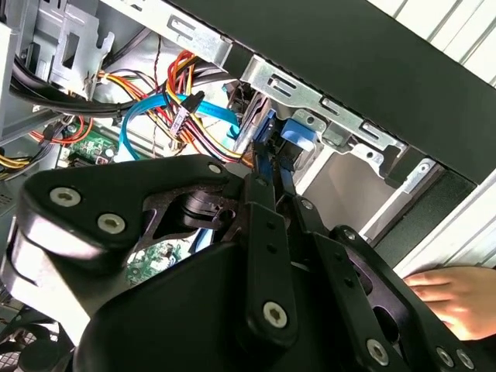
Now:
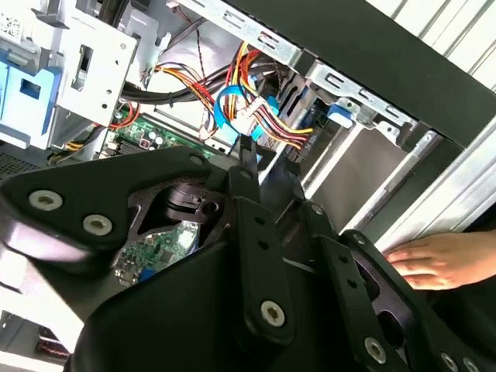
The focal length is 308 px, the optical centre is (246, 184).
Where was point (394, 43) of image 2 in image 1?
[365, 31]
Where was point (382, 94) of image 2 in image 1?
[350, 105]
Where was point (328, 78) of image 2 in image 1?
[272, 82]
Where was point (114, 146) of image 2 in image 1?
[64, 164]
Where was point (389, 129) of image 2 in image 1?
[369, 155]
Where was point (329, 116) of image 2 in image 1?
[284, 134]
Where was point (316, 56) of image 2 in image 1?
[253, 50]
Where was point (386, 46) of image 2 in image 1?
[352, 35]
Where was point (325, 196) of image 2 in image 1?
hidden
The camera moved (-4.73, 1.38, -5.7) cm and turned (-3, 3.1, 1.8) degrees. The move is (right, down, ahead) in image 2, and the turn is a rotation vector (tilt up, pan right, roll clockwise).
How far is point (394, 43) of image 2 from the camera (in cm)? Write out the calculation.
In image 1: (365, 31)
Lens distortion: small
Without the rotation = (365, 31) rotated by (3, -3.1, -1.8) degrees = (344, 10)
Shift in x = 344 − 394 = -50 px
Pixels from centre = 344 − 246 = 98 px
Depth = (focal length × move right − pixels from centre × move ahead) / shift = (308 × (-4.73) − 98 × (-5.7)) / (-50) = (-1456.84 − (-558.6)) / (-50) = -898.24 / (-50) = 18.0 cm
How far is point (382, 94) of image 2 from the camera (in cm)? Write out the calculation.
In image 1: (350, 105)
Lens distortion: small
Without the rotation = (350, 105) rotated by (3, -3.1, -1.8) degrees = (330, 86)
Shift in x = 330 − 382 = -52 px
Pixels from centre = 330 − 246 = 84 px
Depth = (focal length × move right − pixels from centre × move ahead) / shift = (308 × (-4.73) − 84 × (-5.7)) / (-52) = (-1456.84 − (-478.8)) / (-52) = -978.04 / (-52) = 18.8 cm
